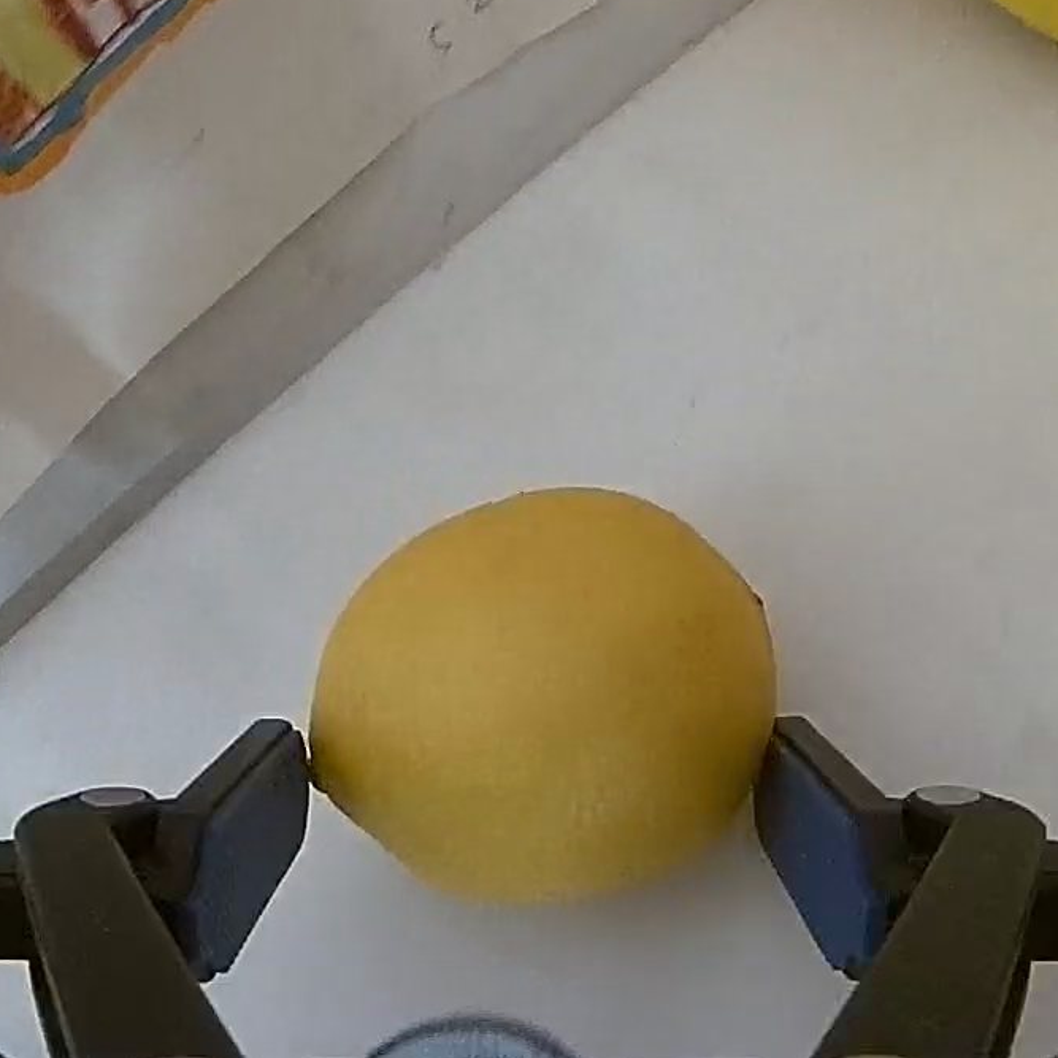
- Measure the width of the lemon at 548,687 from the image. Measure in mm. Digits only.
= 51
